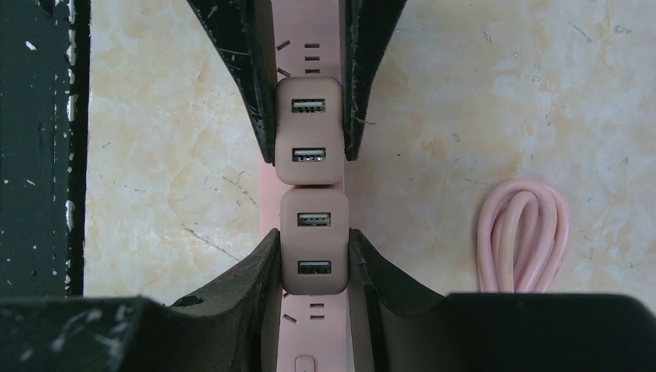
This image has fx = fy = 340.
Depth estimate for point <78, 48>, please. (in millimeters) 191 millimeters.
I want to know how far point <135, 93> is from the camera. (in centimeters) 19.5 centimeters.
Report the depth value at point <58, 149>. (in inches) 7.7 inches.
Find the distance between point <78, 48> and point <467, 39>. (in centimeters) 22.7 centimeters.
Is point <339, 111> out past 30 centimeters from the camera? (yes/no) No.
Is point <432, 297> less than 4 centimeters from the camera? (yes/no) No.
